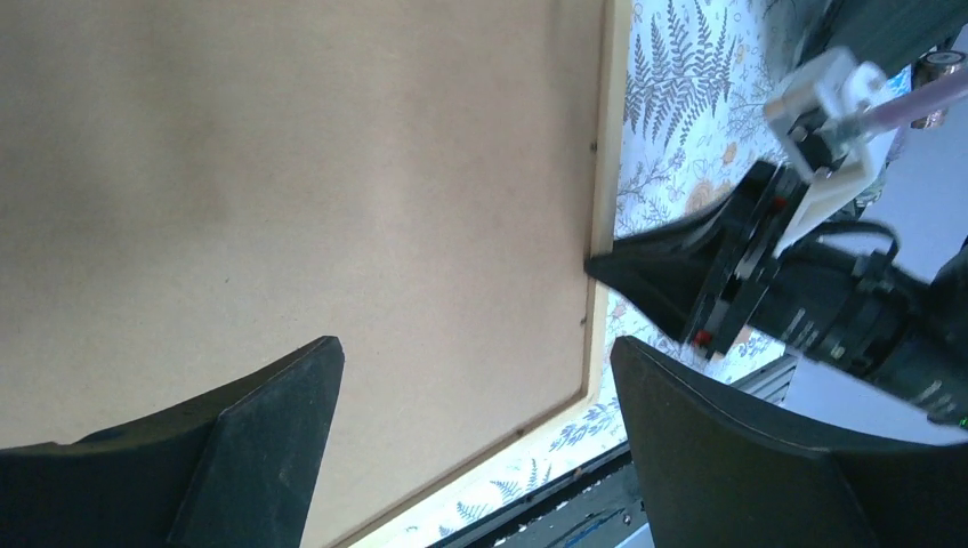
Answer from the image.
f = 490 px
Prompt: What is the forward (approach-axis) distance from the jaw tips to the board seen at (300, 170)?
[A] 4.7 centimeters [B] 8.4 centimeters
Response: B

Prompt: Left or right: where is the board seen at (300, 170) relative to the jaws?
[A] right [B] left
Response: B

